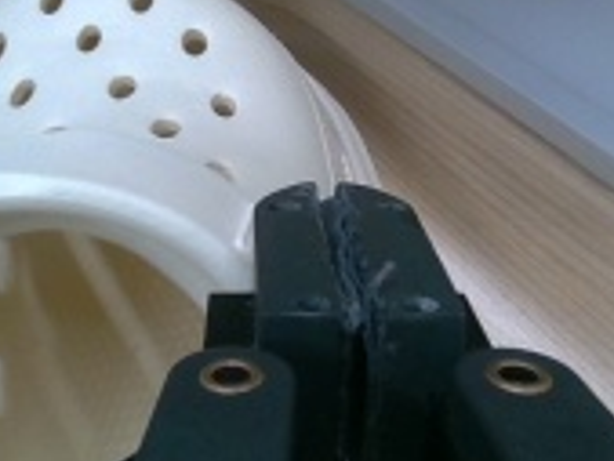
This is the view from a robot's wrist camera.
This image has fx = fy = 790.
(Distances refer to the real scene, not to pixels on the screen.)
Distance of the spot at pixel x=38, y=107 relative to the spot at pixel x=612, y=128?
5.7 inches
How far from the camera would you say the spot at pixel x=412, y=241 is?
3.7 inches
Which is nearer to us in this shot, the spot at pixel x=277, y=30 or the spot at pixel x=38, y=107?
the spot at pixel x=38, y=107
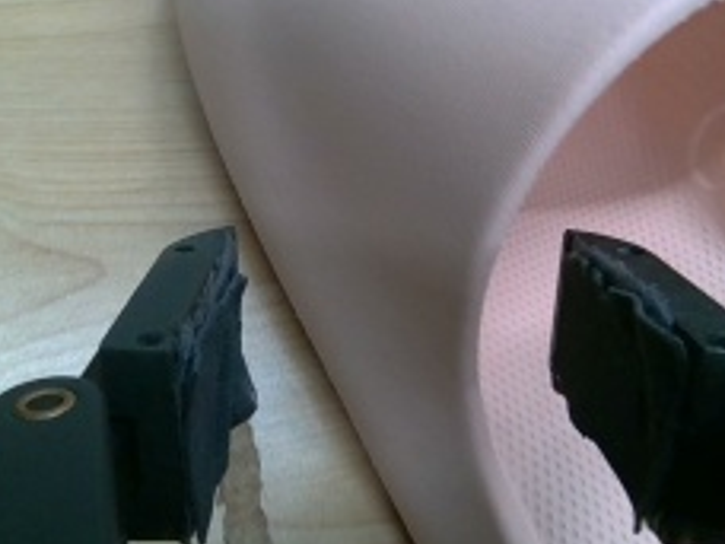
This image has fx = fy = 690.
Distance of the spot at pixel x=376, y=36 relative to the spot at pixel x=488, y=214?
1.5 inches
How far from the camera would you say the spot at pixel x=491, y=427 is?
5.4 inches
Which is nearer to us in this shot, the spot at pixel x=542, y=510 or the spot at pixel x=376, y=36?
the spot at pixel x=376, y=36
